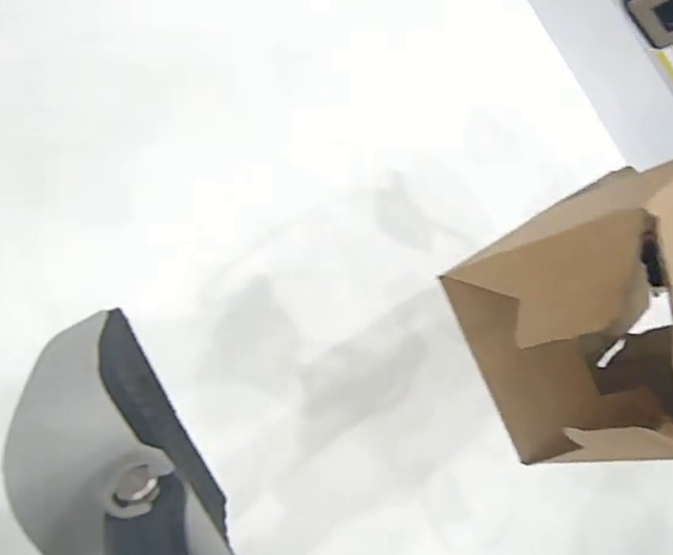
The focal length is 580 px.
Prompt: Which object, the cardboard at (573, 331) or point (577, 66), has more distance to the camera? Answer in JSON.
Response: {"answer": "point (577, 66)"}

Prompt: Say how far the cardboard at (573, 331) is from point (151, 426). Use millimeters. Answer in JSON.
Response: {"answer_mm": 116}

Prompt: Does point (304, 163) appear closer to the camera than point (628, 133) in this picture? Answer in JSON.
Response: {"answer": true}

